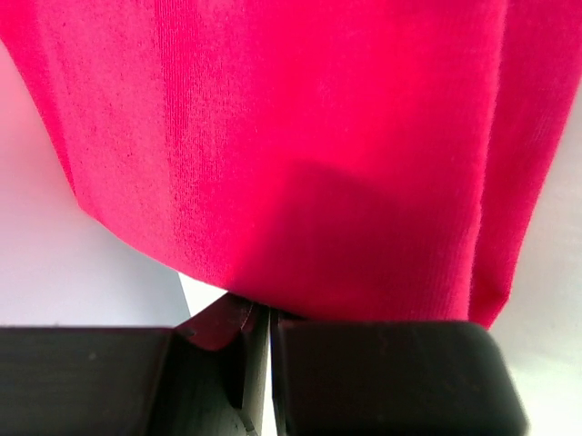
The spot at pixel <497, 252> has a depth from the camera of 9 centimeters.
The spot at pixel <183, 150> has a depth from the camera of 11 centimeters.
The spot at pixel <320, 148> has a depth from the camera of 9 centimeters.
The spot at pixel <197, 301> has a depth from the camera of 21 centimeters.
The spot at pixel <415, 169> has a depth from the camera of 8 centimeters.
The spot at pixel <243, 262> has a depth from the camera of 11 centimeters.
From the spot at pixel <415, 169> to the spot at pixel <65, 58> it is 13 centimeters.
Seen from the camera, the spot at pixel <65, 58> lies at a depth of 13 centimeters.
